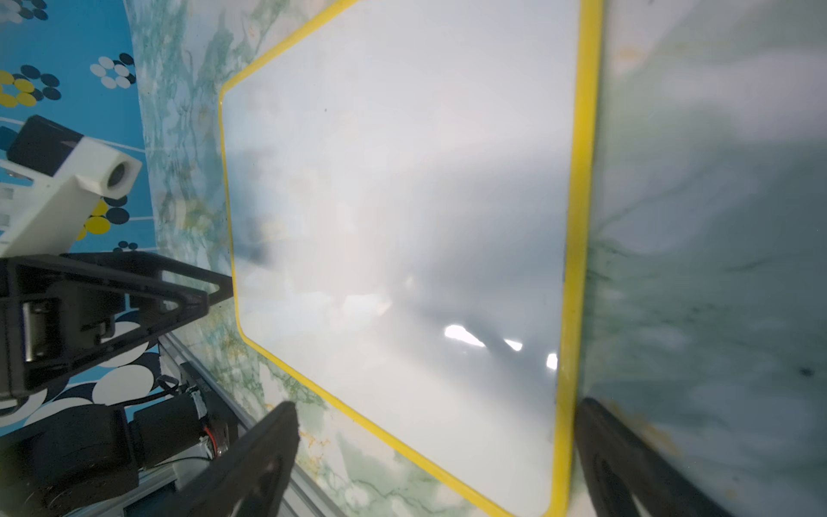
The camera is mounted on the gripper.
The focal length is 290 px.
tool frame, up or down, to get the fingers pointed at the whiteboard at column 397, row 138 Up.
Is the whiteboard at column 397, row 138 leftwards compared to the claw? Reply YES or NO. YES.
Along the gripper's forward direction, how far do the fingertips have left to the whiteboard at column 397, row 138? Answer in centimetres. 8.0 centimetres.
